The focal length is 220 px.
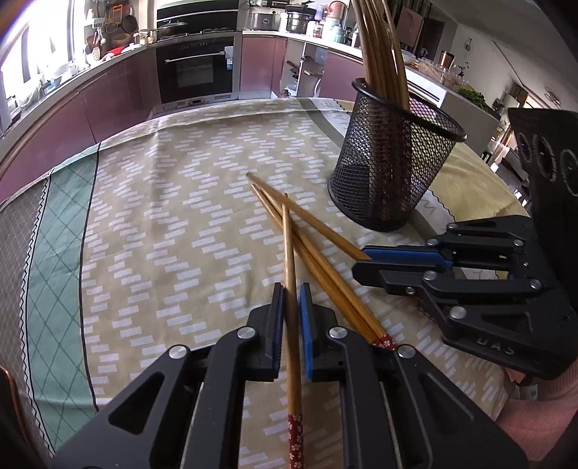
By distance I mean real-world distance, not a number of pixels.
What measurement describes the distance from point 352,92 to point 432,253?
1093 millimetres

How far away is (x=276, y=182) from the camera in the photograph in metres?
0.19

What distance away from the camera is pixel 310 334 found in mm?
80

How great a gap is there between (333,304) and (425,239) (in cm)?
10.8

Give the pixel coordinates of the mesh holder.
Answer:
(390, 173)

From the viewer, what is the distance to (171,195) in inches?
6.36

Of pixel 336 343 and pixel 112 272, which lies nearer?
pixel 336 343

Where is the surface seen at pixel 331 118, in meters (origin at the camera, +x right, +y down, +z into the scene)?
(0.057, -0.158, 0.273)

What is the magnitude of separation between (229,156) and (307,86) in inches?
62.26

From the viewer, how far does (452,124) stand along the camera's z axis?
0.12 m

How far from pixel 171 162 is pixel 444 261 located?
0.23m

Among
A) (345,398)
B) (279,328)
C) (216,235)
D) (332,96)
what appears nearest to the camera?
(345,398)

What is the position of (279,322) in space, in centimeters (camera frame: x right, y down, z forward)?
(-0.5, 3.7, 8.9)

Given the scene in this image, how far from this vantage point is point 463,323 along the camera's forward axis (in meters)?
0.06

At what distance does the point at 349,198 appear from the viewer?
167mm

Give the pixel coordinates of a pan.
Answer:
(172, 24)

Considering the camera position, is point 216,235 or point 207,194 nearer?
point 216,235

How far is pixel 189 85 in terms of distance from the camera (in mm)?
1640

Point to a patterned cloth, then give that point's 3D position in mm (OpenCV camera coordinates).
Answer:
(173, 223), at (-85, -7, 146)

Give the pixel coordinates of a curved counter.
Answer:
(108,68)

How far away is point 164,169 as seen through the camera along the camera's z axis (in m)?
0.18

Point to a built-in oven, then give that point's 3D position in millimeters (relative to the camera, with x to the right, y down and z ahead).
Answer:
[197,73], at (-887, -1528, 1573)
